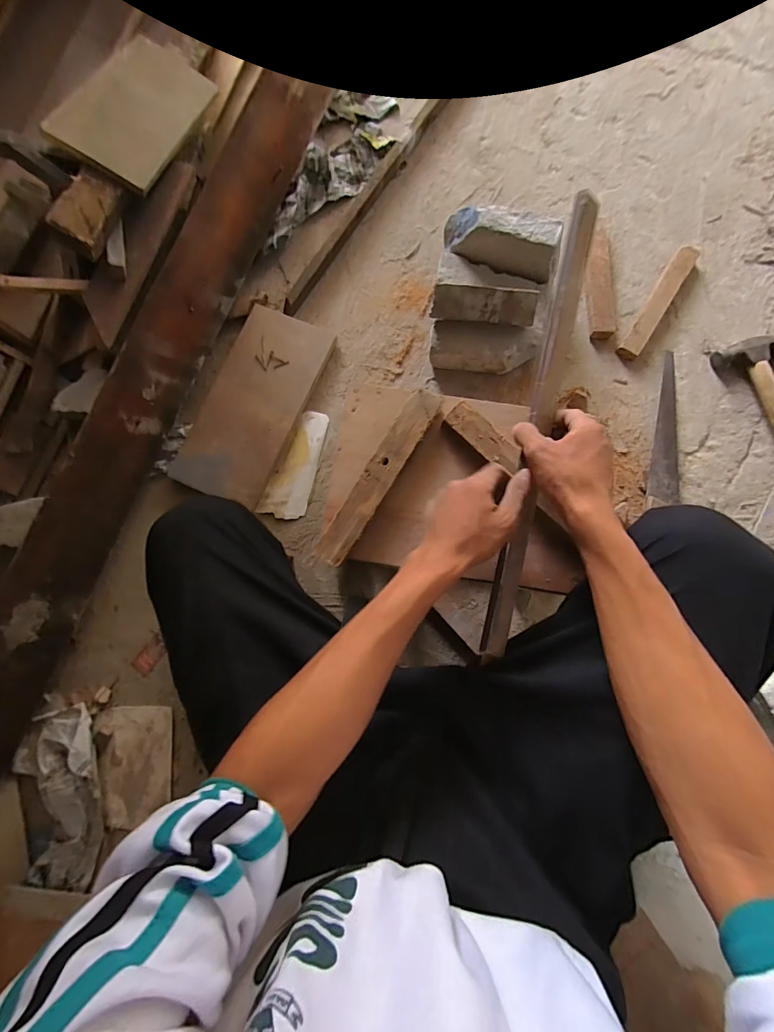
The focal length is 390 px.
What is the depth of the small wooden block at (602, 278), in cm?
72.4
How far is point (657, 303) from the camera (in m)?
0.70
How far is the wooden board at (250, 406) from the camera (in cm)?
74.3
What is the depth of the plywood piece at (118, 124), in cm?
68.7
